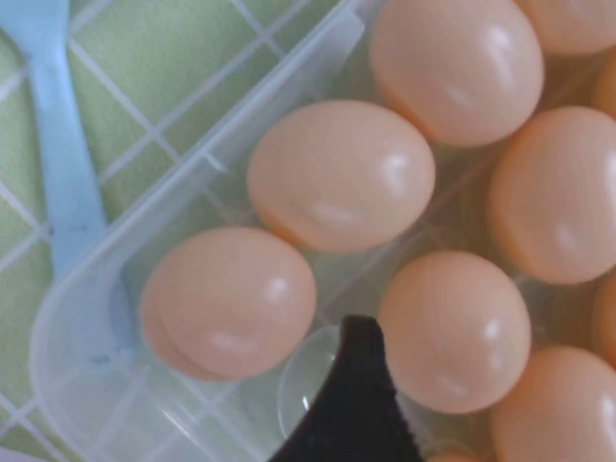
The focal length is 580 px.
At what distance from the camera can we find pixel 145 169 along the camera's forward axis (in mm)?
194

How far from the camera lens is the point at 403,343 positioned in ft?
0.539

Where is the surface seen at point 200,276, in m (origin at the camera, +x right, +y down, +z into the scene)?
(-0.028, 0.010, 0.152)

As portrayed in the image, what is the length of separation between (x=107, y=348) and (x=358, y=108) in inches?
4.30

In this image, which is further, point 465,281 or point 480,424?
point 480,424

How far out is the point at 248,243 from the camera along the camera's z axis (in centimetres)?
15.6

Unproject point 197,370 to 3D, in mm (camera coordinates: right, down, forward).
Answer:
(-30, 35, 156)

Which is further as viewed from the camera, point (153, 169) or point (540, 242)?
point (153, 169)

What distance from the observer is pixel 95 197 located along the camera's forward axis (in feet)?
0.621

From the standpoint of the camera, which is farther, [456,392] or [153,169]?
[153,169]

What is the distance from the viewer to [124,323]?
191mm

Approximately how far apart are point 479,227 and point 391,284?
4.7cm

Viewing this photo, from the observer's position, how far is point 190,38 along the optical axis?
0.193 metres

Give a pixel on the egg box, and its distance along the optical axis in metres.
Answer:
(96,390), 0.196 metres

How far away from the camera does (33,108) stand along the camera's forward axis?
0.190 metres

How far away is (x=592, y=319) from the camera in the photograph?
191 mm

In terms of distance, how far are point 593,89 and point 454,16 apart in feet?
0.200

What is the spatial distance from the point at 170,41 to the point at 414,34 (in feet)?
0.270
